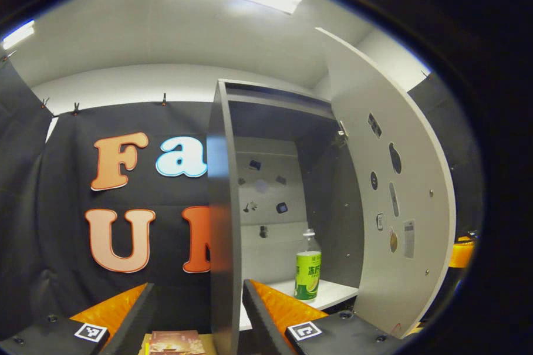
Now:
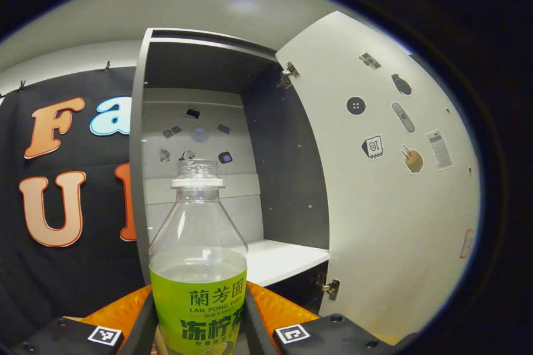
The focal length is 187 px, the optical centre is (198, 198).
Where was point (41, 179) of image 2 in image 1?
[110, 212]
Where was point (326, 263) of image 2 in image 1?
[354, 298]
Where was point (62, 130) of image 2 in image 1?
[129, 166]
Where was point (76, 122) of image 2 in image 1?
[142, 160]
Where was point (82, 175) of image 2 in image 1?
[152, 213]
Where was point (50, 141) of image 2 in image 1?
[117, 175]
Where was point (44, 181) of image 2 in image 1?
[113, 214]
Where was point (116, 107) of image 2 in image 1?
[179, 147]
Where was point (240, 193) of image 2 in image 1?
[291, 239]
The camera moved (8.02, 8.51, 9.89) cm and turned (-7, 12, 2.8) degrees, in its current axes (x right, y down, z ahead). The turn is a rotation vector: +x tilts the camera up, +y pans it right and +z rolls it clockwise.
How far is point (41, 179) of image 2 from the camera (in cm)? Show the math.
Match in image 1: (110, 212)
Lens distortion: too large to triangulate
Estimated depth ≈ 52.6 cm
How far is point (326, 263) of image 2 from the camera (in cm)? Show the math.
Match in image 1: (354, 298)
Lens distortion: too large to triangulate
Estimated depth ≈ 30.3 cm
